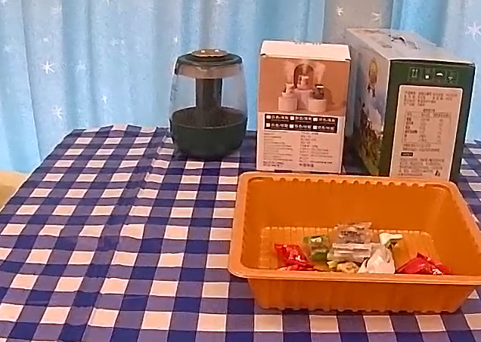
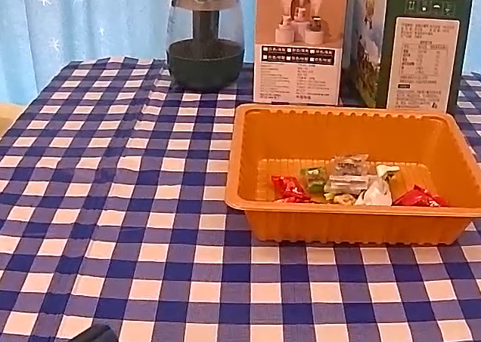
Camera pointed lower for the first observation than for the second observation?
no
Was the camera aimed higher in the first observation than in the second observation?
yes
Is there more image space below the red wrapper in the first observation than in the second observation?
no
